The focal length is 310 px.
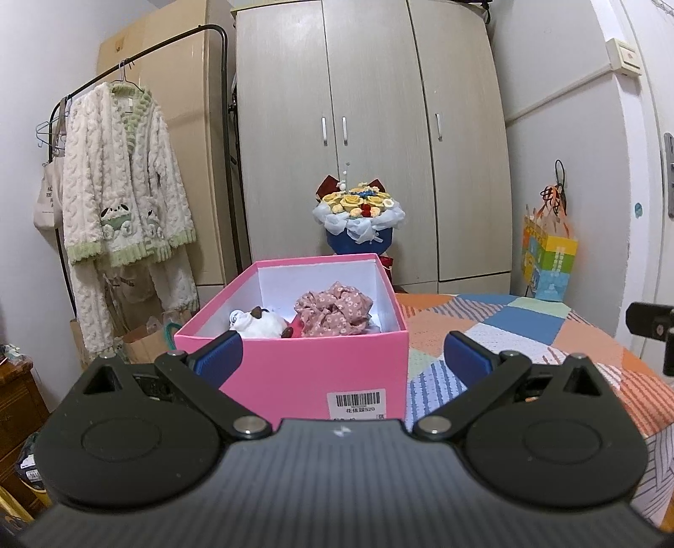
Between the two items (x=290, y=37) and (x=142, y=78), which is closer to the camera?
(x=290, y=37)

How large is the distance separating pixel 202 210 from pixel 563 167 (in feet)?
4.402

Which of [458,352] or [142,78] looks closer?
[458,352]

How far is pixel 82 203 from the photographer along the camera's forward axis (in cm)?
67.1

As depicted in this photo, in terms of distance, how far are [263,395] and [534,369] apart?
0.227 meters

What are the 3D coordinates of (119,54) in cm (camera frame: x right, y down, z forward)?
(-118.0, -109.7, 108.4)

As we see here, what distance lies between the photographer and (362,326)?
1.180 ft

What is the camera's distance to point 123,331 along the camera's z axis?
1.239 metres

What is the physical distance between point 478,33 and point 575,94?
1.990 feet

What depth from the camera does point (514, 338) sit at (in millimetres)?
394

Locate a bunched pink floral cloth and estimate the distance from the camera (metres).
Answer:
(332, 314), 0.370 metres

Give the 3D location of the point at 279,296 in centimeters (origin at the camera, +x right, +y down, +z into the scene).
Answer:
(-10.3, 6.2, 52.5)

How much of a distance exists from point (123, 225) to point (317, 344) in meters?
0.909

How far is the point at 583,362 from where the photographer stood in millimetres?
71

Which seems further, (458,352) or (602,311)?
(602,311)

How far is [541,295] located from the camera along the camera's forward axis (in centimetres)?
78.3

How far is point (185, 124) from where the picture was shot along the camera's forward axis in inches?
44.21

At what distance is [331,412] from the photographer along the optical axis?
25.1 centimetres

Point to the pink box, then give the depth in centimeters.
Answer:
[294, 370], 24.0 centimeters

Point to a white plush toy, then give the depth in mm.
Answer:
[256,322], 340 mm
